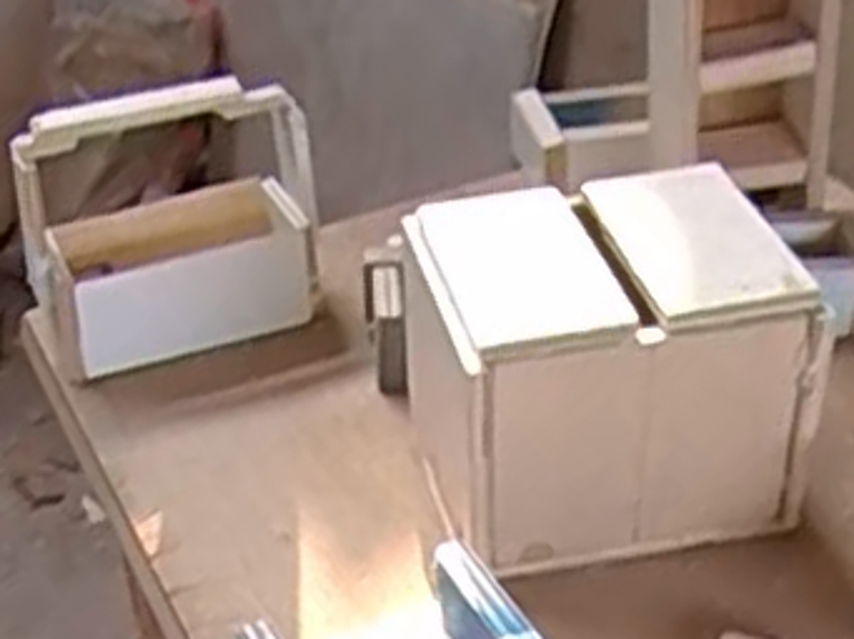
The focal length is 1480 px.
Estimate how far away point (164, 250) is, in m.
0.839
